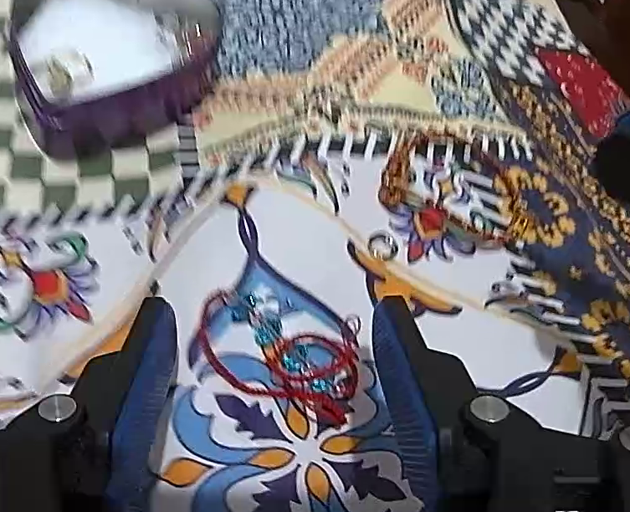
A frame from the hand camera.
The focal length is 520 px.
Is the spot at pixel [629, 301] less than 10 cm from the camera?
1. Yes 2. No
2
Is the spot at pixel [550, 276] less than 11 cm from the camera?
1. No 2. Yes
1
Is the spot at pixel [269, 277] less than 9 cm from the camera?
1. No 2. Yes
1
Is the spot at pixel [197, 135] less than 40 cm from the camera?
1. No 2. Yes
2
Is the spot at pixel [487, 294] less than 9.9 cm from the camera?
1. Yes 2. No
2
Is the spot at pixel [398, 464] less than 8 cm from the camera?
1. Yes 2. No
2
